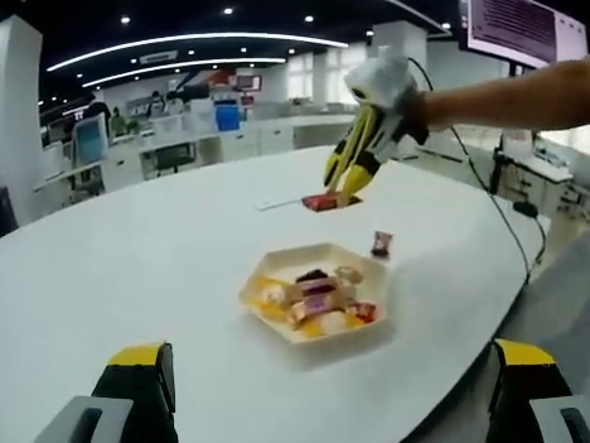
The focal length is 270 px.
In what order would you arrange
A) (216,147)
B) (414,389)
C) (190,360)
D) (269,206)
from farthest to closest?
(216,147) → (269,206) → (190,360) → (414,389)

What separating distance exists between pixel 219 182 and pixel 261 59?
6195 millimetres

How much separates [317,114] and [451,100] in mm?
4639

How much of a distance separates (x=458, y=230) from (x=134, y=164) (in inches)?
95.44

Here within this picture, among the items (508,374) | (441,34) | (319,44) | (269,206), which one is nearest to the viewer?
(508,374)

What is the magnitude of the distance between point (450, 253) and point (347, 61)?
6032 millimetres

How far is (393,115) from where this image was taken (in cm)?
30.3

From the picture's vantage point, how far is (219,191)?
0.853m

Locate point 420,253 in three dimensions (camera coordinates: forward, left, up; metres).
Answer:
(0.481, -0.246, -0.061)

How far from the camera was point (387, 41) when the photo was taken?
12.244 feet

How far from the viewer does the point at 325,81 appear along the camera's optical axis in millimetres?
5715

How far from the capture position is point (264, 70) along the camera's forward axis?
5800mm

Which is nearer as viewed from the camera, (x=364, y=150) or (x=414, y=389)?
(x=414, y=389)

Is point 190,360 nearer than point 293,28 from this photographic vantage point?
Yes

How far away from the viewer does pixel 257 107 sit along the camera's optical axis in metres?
4.165

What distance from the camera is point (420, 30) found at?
350.9 cm

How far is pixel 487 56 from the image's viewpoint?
644mm

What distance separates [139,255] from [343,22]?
5654 millimetres

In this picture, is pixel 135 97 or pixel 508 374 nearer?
pixel 508 374

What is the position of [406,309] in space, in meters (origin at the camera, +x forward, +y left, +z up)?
(0.351, -0.162, -0.130)

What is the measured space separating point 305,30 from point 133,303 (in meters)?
6.193

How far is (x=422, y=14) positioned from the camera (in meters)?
2.972

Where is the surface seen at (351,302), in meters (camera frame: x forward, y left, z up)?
(0.361, -0.079, -0.115)
